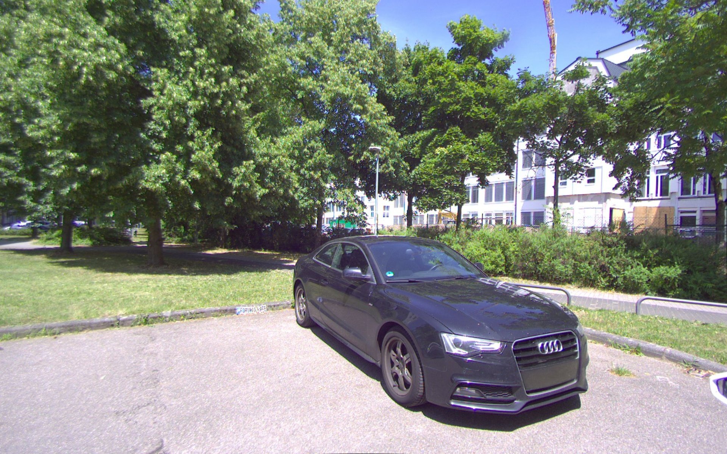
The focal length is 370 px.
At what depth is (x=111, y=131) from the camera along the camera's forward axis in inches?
379

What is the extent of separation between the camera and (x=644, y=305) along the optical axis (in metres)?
7.94

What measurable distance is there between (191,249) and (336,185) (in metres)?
9.03

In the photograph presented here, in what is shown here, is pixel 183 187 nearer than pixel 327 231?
Yes

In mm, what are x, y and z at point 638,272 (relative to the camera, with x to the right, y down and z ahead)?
(7247, 1086, 9903)

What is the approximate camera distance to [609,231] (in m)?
11.0

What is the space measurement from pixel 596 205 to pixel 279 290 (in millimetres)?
41305

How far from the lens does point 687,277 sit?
934 cm

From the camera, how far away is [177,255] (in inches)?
644

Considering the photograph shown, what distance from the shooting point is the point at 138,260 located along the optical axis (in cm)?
1382

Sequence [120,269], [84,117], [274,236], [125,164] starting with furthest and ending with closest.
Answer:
[274,236], [120,269], [125,164], [84,117]

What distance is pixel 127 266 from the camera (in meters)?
11.6

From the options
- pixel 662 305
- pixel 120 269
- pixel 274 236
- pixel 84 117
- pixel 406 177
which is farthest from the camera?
pixel 274 236

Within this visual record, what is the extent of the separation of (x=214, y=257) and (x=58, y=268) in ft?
18.0

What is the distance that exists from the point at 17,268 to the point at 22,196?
4.21 meters

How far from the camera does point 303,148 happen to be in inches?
595

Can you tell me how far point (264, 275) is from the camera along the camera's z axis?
406 inches

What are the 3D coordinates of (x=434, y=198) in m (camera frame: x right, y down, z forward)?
(2.62, -1.16, 14.26)

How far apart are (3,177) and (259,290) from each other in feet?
45.3

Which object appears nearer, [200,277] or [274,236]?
[200,277]

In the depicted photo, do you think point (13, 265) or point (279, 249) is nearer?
point (13, 265)

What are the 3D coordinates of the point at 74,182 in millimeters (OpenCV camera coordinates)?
(-7475, -1161, 9549)

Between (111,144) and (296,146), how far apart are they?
22.4 feet
